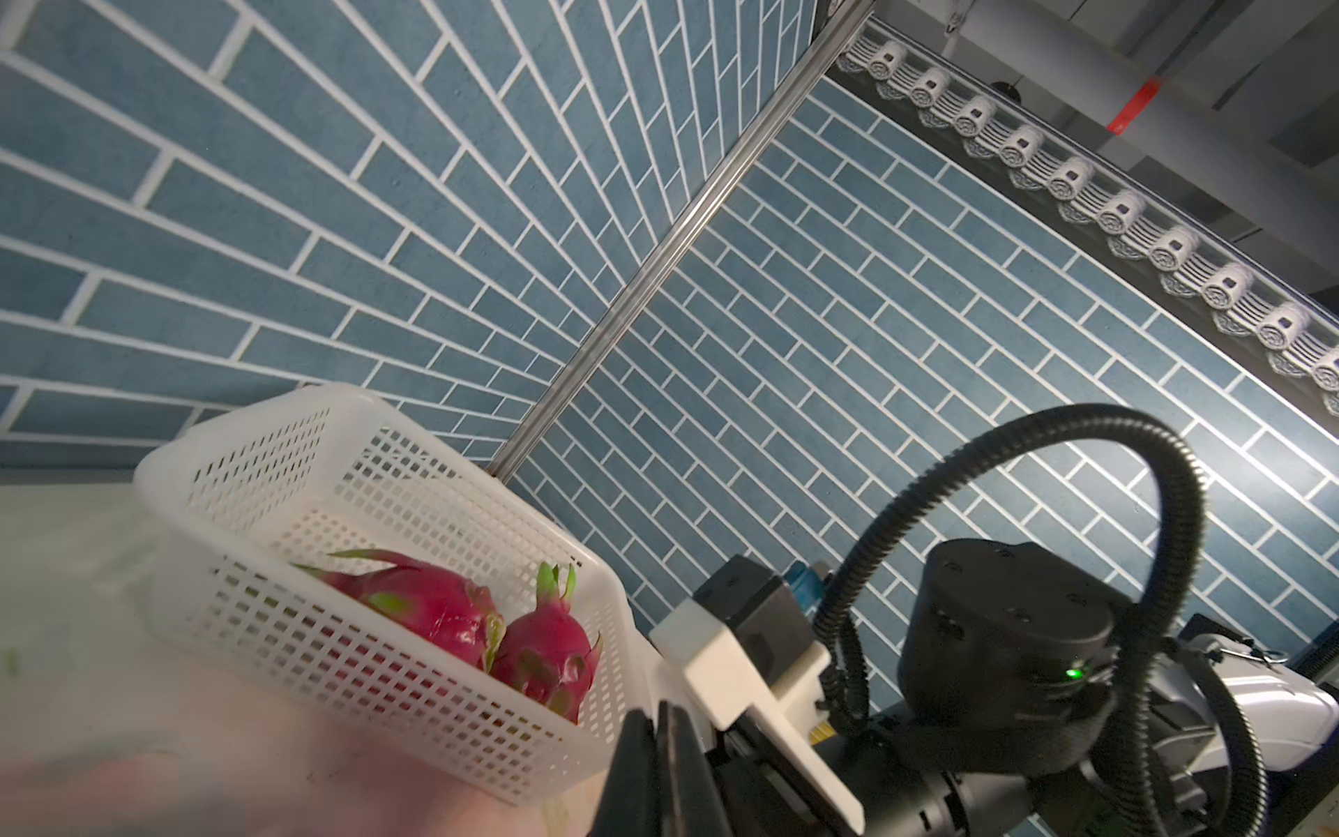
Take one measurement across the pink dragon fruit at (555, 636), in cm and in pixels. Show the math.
True span ≈ 7.5 cm
Edges: (518, 618), (599, 657)
Span in pixels = √((599 - 518)² + (657 - 618)²) = 90 px
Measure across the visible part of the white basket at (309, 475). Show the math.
True span ≈ 23.9 cm
Edges: (335, 710), (457, 453)
Span in pixels = √((457 - 335)² + (710 - 453)²) = 284 px
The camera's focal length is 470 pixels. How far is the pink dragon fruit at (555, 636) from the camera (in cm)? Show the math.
Depth = focal length × true span / span in pixels = 470 × 7.5 / 90 = 39.2 cm
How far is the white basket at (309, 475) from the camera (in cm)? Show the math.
Depth = focal length × true span / span in pixels = 470 × 23.9 / 284 = 39.6 cm
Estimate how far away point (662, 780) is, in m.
0.072
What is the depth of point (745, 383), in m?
0.755
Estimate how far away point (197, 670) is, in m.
0.277
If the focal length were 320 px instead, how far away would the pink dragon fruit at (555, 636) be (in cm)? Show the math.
Depth = focal length × true span / span in pixels = 320 × 7.5 / 90 = 26.7 cm
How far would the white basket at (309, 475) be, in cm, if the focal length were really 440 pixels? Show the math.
Depth = focal length × true span / span in pixels = 440 × 23.9 / 284 = 37.0 cm
